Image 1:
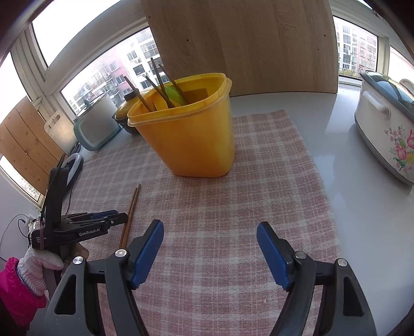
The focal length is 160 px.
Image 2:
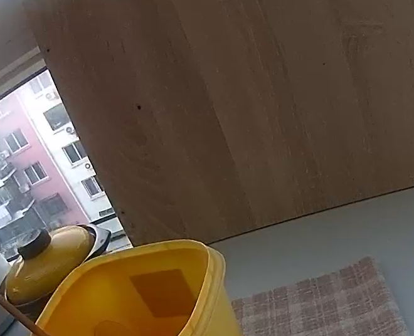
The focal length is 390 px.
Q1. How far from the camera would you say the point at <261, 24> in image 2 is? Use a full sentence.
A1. Looking through the camera, the point at <261, 24> in image 2 is about 426 mm away.

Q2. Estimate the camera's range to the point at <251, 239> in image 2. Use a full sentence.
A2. The point at <251, 239> in image 2 sits 494 mm from the camera.

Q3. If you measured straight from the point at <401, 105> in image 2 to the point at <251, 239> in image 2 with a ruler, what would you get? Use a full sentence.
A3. The direct distance between the point at <401, 105> in image 2 and the point at <251, 239> in image 2 works out to 261 mm.

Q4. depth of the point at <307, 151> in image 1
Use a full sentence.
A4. The depth of the point at <307, 151> in image 1 is 242 mm.

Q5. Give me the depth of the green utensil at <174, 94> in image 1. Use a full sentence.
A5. From the lens, the green utensil at <174, 94> in image 1 is about 235 mm away.

